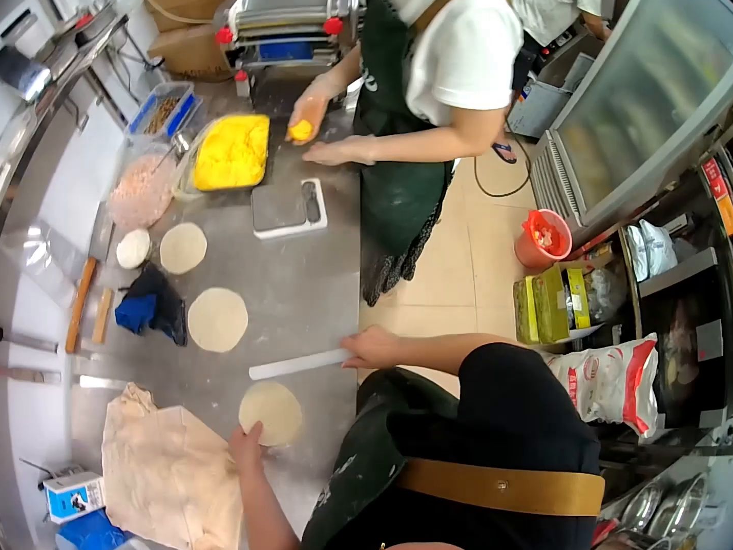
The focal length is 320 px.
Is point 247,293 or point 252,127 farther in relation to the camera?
point 252,127

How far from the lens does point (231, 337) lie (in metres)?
0.633

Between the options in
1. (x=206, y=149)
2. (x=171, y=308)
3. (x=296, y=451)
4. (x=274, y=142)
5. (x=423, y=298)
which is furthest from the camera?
(x=423, y=298)

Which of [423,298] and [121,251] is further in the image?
[423,298]

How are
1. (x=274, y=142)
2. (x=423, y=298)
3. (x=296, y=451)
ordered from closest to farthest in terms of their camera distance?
(x=296, y=451) < (x=274, y=142) < (x=423, y=298)

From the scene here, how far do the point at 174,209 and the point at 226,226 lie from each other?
17.3 cm

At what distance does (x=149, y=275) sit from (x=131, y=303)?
87 millimetres

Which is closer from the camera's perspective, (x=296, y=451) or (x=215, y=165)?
(x=296, y=451)

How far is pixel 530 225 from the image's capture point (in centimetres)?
138.3

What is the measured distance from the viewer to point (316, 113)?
67.3 cm

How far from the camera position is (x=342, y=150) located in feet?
1.968

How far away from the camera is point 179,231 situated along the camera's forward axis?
0.681 metres

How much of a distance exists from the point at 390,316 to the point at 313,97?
3.460ft

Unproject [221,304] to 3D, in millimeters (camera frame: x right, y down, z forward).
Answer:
(-324, 68, 651)

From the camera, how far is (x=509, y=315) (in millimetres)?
1481

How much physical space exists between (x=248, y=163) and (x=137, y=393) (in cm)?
65.0

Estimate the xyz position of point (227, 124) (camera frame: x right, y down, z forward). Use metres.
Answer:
(-0.373, -0.414, 0.731)

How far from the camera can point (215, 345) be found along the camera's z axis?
0.622 meters

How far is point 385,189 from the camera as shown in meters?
0.707

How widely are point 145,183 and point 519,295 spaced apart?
1.628m

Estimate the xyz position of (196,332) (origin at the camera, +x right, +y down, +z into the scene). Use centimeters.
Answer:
(-38.0, 13.4, 62.6)

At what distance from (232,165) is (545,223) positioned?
1.514 metres

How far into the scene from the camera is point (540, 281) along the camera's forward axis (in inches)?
52.84
